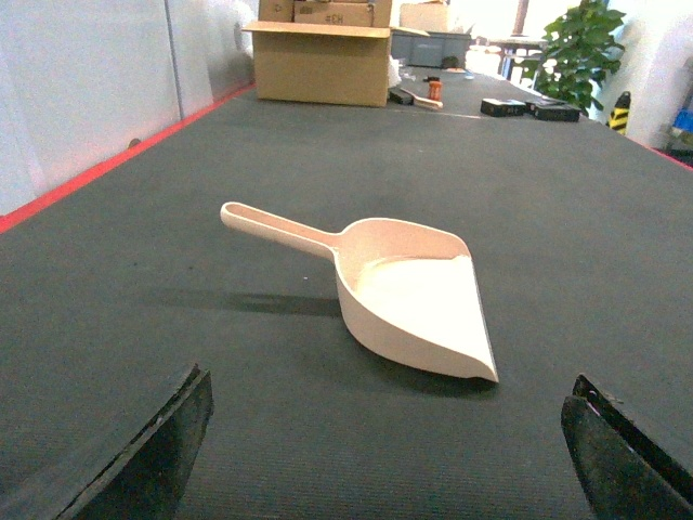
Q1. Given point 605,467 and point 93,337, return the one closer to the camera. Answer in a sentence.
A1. Measured from the camera, the closer of point 605,467 and point 93,337 is point 605,467.

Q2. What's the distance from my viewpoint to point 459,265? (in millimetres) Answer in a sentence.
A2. From the viewpoint of this photo, point 459,265 is 541 mm away.

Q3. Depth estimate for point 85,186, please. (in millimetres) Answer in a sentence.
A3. Point 85,186 sits 796 mm from the camera.

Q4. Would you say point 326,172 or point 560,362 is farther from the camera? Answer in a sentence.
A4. Between point 326,172 and point 560,362, the object deeper in the scene is point 326,172.

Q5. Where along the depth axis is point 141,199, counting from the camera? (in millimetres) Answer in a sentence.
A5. The z-distance from the camera to point 141,199 is 750 mm.

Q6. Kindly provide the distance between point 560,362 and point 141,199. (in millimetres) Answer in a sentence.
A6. In the real scene, point 560,362 and point 141,199 are separated by 696 mm, point to point.

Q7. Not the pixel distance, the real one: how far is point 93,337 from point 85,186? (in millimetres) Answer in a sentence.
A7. From point 93,337 to point 85,186 it is 507 mm.

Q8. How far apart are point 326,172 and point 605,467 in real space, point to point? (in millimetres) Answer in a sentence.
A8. Between point 326,172 and point 605,467, the distance is 863 mm.

